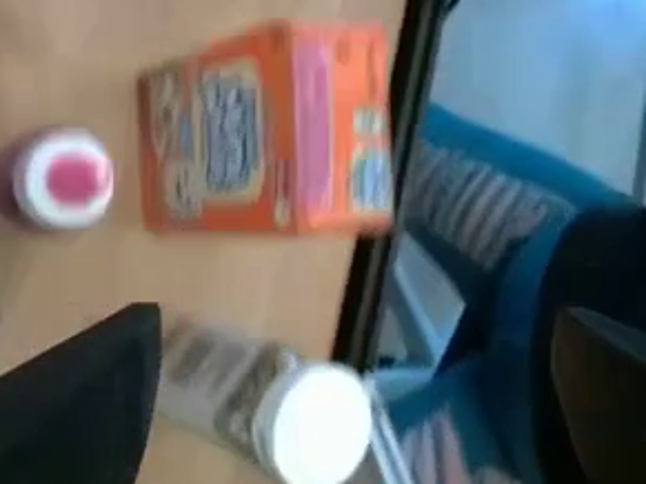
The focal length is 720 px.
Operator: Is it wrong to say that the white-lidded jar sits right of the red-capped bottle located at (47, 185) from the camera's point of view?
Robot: No
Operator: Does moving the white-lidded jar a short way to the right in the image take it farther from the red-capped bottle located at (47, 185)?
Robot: Yes
